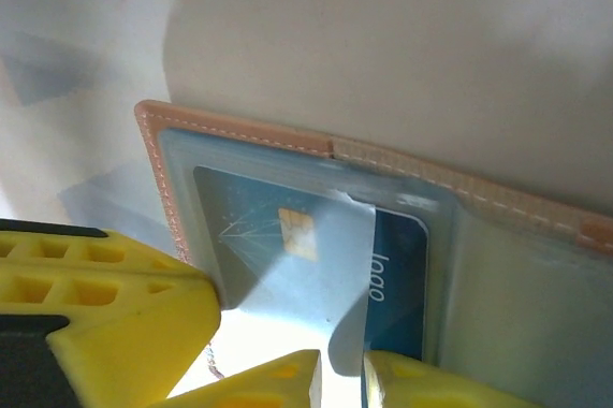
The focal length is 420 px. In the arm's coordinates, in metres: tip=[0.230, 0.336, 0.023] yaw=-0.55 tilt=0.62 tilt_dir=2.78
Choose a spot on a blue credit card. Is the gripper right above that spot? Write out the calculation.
Blue credit card: pixel (392, 283)
Spot straight below the gripper: (356, 359)
Error right in the picture ≈ 0.008 m
Error up in the picture ≈ 0.027 m
Picture right, in the arm's axes = (cos(yaw), sin(yaw)) = (cos(-0.55), sin(-0.55)) = (0.853, -0.523)
Picture up, in the arm's axes = (-sin(yaw), cos(yaw)) = (0.523, 0.853)
Move = error right × picture right + error up × picture up = 0.008 × (0.853, -0.523) + 0.027 × (0.523, 0.853) = (0.021, 0.019) m
Goal = tip + move = (0.230, 0.336) + (0.021, 0.019) = (0.251, 0.355) m
Length of the move = √(0.021² + 0.019²) = 0.028 m
Lined up (within 0.02 m)? 0.028 ≥ 0.02, so no
